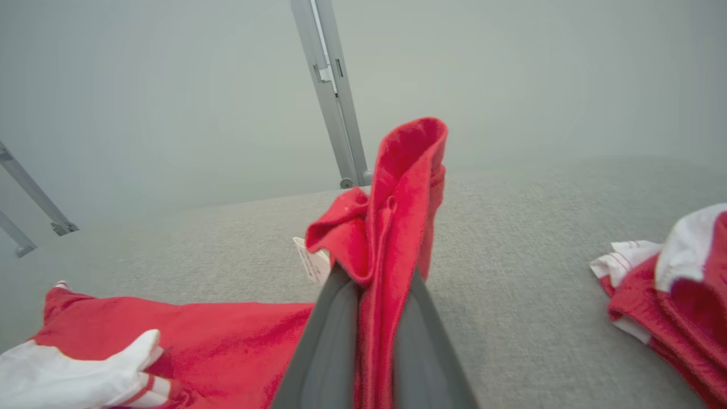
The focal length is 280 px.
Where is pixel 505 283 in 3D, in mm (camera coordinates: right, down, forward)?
(106, 57, 207)

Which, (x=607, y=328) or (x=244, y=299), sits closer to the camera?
(x=607, y=328)

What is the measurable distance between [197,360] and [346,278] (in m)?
0.176

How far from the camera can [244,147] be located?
0.696m

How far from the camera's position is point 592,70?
0.518 m

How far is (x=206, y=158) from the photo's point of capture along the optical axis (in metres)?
0.726

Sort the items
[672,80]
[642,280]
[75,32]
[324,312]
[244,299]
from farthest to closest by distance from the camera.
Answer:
[75,32]
[672,80]
[244,299]
[642,280]
[324,312]

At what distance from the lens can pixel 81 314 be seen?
23.3 cm

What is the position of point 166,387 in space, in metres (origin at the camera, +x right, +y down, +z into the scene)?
(-0.118, 0.108, 0.163)

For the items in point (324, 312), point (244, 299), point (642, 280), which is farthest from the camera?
point (244, 299)

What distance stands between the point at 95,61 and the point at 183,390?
81.0 centimetres

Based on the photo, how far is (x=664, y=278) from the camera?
0.455 ft

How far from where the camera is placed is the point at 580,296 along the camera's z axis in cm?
18.7

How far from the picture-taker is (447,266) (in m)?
0.231

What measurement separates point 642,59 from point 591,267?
0.562 metres

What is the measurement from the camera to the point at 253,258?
293 mm

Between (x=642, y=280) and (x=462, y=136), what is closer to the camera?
(x=642, y=280)

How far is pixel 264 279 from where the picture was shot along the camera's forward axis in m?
0.263

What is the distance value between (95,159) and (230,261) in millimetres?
805

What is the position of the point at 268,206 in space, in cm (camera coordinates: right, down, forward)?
(-13.4, 0.1, 40.2)

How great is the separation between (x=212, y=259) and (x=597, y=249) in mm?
363

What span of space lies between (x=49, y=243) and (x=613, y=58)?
1.092m

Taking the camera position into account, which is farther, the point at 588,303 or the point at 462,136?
the point at 462,136
